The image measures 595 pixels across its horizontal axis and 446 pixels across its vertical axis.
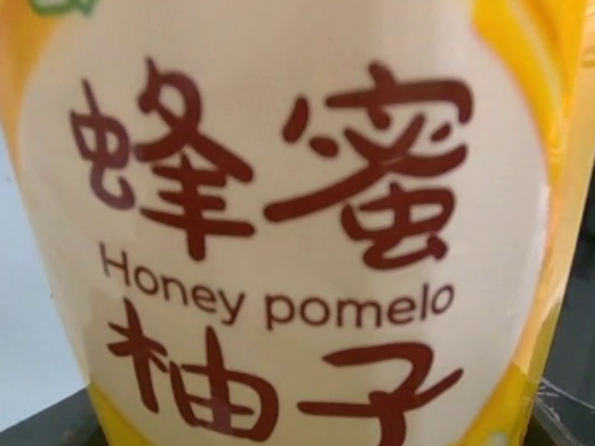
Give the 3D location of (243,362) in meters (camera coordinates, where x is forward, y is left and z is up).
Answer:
(0.068, 0.006, -0.014)

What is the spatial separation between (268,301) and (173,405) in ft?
0.067

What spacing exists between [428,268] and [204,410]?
30 millimetres

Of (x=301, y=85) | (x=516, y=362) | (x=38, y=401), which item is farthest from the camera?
(x=38, y=401)

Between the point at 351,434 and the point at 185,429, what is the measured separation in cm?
1.9

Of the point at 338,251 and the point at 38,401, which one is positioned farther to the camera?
the point at 38,401

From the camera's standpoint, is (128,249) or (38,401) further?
(38,401)

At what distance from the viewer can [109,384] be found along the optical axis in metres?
0.080

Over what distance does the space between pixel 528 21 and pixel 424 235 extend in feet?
0.067

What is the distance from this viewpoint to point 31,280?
0.413 metres

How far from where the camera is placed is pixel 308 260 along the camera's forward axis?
6.1cm

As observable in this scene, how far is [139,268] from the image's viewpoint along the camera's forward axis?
2.60 inches

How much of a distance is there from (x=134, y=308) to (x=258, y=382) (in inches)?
0.58

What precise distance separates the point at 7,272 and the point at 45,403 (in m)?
0.085

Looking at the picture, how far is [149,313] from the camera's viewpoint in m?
0.068

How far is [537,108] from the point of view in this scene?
0.062m

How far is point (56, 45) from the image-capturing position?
0.190 ft

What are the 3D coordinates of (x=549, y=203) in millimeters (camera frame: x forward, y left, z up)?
(70, -27, 2)

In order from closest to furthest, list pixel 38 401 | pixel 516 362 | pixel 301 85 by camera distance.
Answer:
1. pixel 301 85
2. pixel 516 362
3. pixel 38 401

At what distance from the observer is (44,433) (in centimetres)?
9.9

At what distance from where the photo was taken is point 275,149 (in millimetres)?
57

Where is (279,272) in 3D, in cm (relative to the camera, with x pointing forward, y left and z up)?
(6.2, 0.2, -0.5)
